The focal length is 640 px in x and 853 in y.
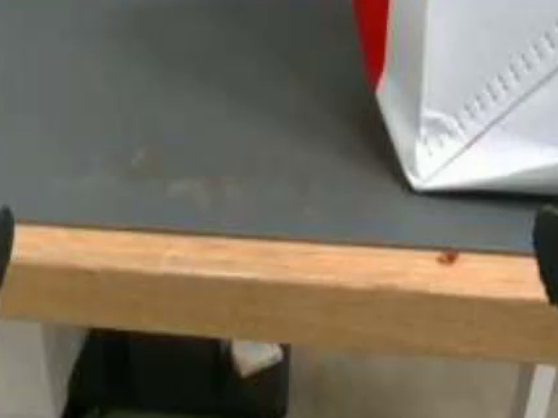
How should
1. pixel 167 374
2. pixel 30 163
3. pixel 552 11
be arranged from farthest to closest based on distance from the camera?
pixel 167 374, pixel 30 163, pixel 552 11

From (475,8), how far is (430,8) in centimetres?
1.7

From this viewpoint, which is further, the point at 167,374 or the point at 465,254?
the point at 167,374

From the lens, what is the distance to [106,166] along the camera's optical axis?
320 millimetres

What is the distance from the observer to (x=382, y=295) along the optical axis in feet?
0.83

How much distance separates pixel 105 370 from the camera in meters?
1.38

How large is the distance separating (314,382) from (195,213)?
121.0cm

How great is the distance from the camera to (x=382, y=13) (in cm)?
28.5

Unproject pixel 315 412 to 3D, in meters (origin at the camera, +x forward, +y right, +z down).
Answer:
(1.383, 0.077, 0.330)

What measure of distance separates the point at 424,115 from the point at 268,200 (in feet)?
0.24

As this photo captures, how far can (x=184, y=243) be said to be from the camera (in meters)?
0.27

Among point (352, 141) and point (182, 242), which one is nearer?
point (182, 242)

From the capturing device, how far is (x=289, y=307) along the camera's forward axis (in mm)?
260

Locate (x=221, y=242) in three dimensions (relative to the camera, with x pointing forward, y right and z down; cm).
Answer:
(27.2, -2.5, 1.1)

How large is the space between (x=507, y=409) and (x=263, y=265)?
1303 millimetres

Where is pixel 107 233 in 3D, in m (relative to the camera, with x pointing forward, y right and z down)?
(0.276, -0.075, 0.008)

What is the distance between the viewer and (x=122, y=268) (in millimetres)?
261

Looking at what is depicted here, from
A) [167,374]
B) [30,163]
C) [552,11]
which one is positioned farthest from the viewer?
[167,374]

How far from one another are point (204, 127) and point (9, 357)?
3.376ft

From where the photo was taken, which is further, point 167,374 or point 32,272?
point 167,374

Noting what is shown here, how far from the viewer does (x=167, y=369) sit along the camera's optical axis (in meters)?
1.39

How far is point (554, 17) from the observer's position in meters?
0.26

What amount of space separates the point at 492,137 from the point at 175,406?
45.77 inches
